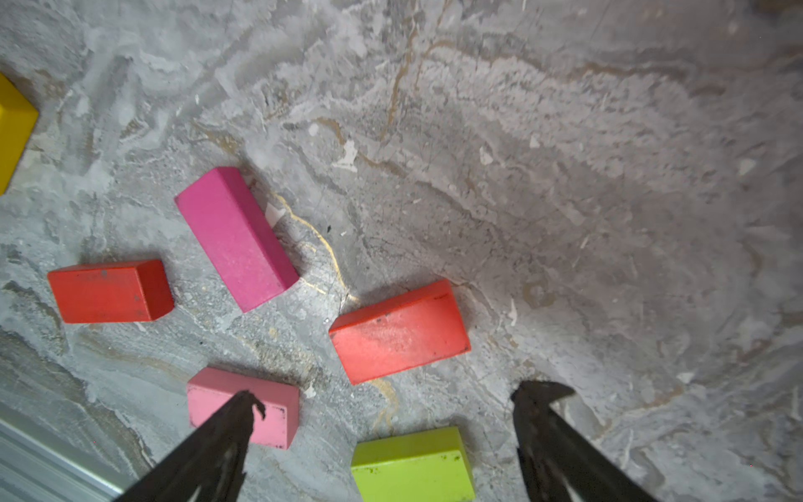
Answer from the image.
So if I just push forward from here, do I pass within 20mm of the red block @ column 402, row 333?
=> yes
So if I just push forward from here, do I pass within 40mm of the pink block @ column 221, row 211?
=> no
Would the hand remain short of the red block @ column 402, row 333 following a 20mm forward move along its axis?
=> yes
Report the distance the pink block @ column 221, row 211 lies ahead of the fingertips along the gripper's heading. Measure in mm. Reply in plain English.
=> The pink block @ column 221, row 211 is 55mm ahead.
